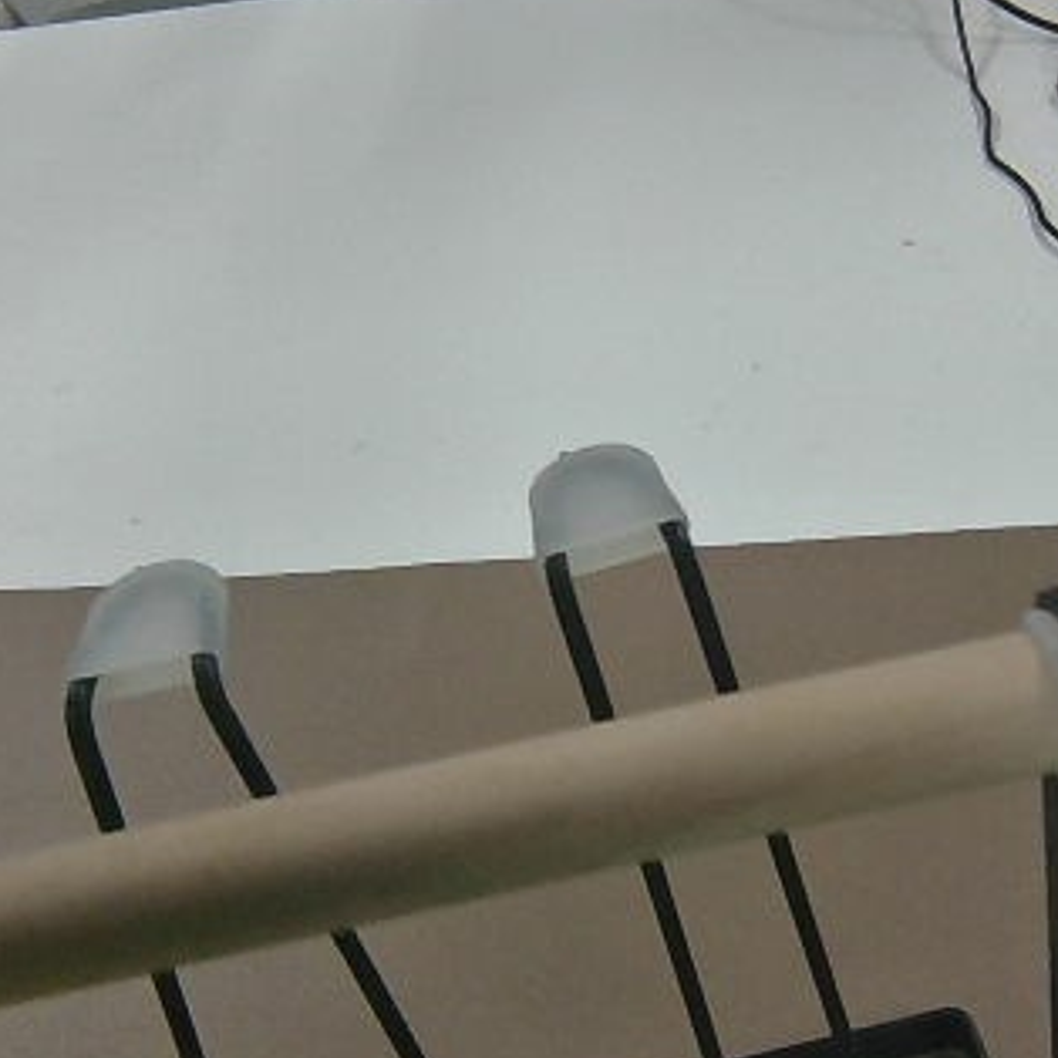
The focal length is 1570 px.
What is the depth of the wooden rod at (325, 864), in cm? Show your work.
Actual size ≈ 1.4 cm
Endpoints: (308, 788), (339, 926)
Size in the image = √((339 − 308)² + (926 − 788)²) = 141 px
Depth = focal length × actual size / size in the image = 1570 × 1.4 / 141 = 15.6 cm
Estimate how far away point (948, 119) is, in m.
0.815
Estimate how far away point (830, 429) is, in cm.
64.1
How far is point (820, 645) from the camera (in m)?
0.404
